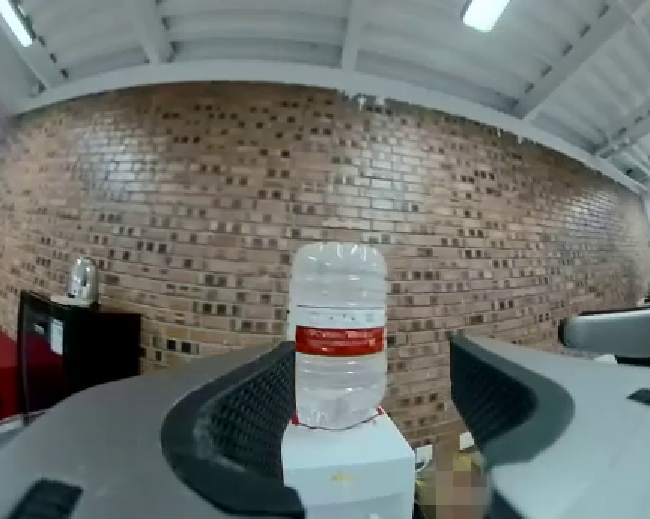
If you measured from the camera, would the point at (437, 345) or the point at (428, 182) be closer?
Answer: point at (437, 345)
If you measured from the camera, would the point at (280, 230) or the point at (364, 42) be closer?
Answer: point at (280, 230)
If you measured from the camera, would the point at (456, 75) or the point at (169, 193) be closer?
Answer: point at (169, 193)
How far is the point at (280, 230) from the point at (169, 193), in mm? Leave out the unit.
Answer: 595
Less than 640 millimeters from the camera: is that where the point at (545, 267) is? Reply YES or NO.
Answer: NO
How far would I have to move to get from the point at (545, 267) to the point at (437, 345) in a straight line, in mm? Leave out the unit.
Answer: 1025
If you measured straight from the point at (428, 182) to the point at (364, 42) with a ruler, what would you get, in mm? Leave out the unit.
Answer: 1177
